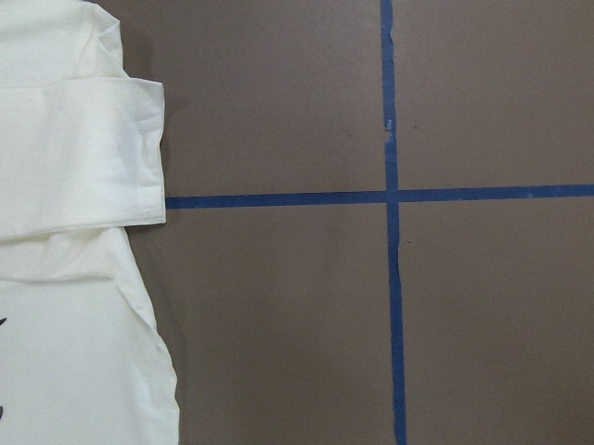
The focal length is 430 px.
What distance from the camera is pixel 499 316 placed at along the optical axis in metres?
0.347

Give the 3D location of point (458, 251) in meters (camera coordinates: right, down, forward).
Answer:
(0.130, 0.025, 0.350)

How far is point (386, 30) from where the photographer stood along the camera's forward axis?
1.175 feet

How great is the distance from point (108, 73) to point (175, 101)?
0.062 metres

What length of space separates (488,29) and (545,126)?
0.306 feet

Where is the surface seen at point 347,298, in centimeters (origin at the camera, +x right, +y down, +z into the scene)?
(4.0, 6.4, 35.1)

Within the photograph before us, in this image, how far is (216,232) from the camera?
35.6cm

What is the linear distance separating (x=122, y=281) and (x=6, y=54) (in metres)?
0.222

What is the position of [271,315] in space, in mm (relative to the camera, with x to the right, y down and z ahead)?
(-22, 78, 352)

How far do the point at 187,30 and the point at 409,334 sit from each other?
314 millimetres

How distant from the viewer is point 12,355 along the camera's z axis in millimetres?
349

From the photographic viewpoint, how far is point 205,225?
35.7 cm

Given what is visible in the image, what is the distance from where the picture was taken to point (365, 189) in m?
0.354

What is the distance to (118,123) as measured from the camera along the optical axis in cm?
35.6

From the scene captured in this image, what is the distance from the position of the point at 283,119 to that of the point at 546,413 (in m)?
0.321

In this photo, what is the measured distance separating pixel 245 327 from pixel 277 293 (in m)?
0.038

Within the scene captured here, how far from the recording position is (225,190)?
0.357 meters

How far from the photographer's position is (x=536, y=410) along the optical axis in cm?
34.4
